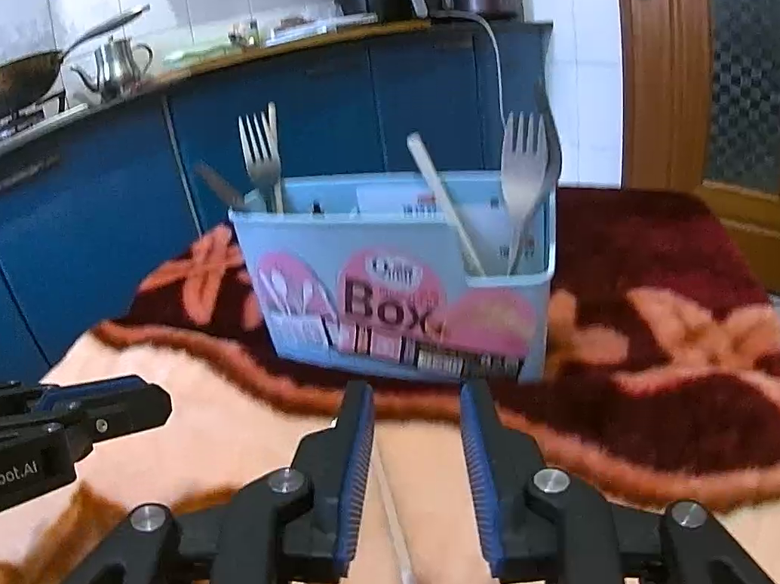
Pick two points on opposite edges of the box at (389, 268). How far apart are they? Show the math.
Physical size ≈ 12.6 cm
Edges: (378, 375), (400, 174)
Apparent size = √((400 - 378)² + (375 - 174)²) = 202 px
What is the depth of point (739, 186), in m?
1.111
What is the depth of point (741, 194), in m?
1.105
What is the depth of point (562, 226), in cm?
42.7
